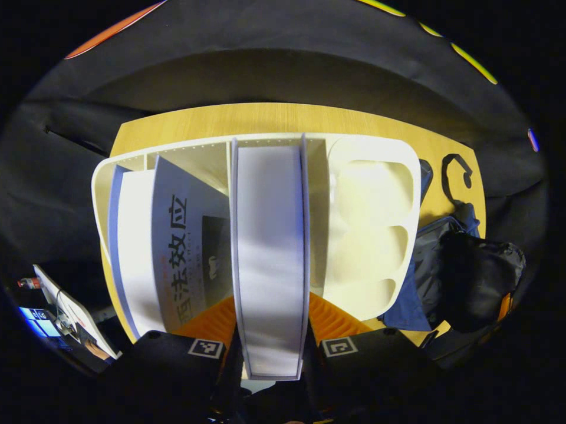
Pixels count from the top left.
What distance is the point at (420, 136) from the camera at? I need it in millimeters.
Roughly 355 millimeters.
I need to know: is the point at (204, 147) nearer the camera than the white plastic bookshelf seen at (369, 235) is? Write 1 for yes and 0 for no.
1
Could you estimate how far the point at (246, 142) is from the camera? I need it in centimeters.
It's 12.9 centimeters away.
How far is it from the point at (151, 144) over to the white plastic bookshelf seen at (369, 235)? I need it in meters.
Around 0.411 meters, point to point.
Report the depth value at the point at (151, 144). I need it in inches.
11.2 inches or so.
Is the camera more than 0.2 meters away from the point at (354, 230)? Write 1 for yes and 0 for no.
0
